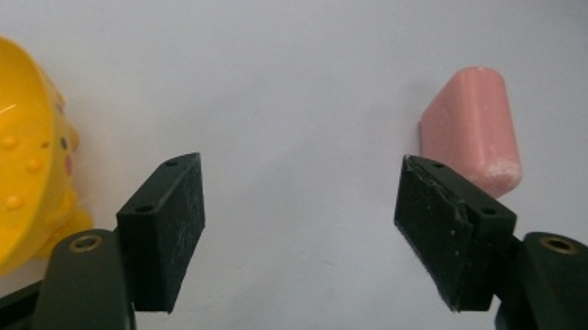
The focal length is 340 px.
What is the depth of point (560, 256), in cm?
6.7
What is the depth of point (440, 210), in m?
0.086
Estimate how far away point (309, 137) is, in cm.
22.6
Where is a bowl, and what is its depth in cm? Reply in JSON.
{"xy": [3, 156], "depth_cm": 17.7}
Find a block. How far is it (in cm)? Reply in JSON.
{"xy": [473, 128], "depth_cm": 17.7}
